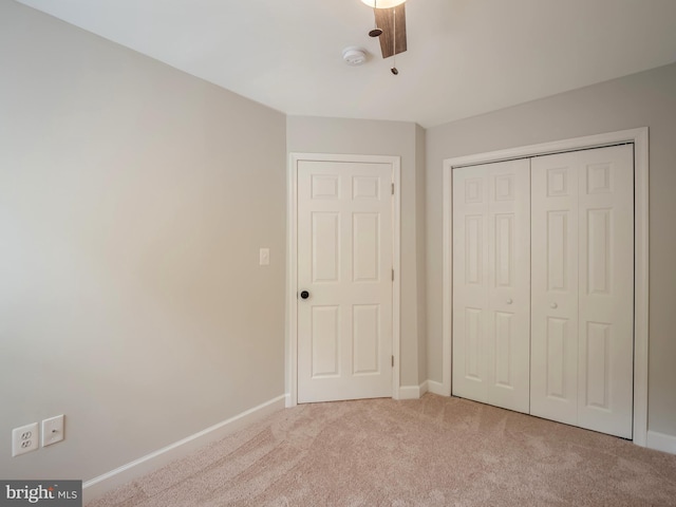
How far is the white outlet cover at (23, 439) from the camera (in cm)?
145.6
